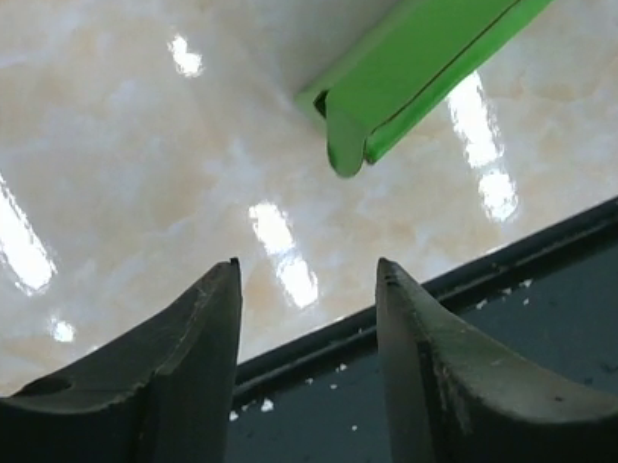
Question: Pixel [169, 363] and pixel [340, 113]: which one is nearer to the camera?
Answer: pixel [169, 363]

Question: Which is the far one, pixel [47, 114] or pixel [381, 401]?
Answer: pixel [381, 401]

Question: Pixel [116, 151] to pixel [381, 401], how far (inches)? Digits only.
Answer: 6.5

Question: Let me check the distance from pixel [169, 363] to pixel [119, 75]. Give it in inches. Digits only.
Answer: 6.8

